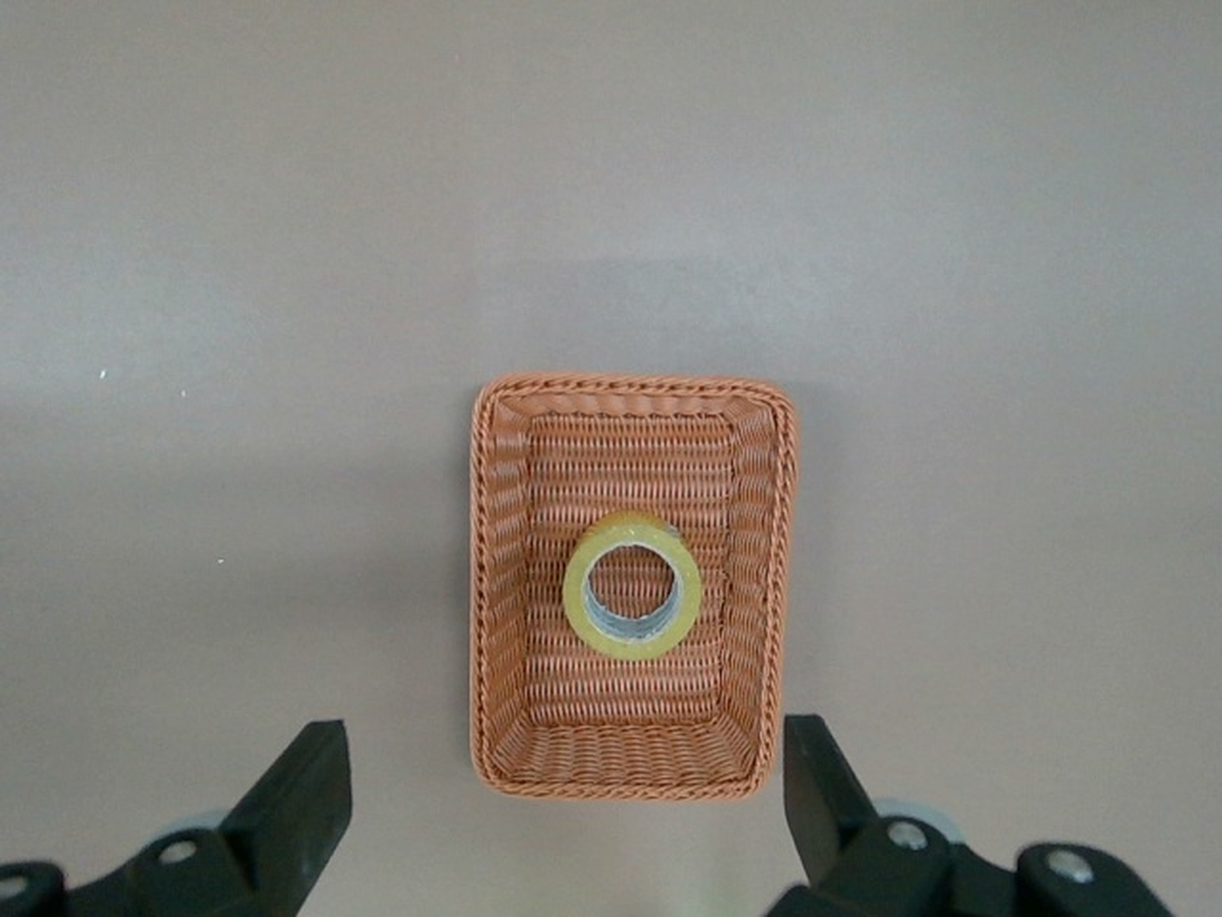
Could you estimate how far the basket is from the camera? Report lengths in mm.
Approximately 648 millimetres.
To pick up the basket, how wide is it across? Report lengths in mm.
Approximately 244 millimetres.
What would you say the width of the tape is? Report lengths in mm.
Approximately 109 millimetres.
depth from camera for the tape
Report lengths in mm.
Approximately 599 millimetres.
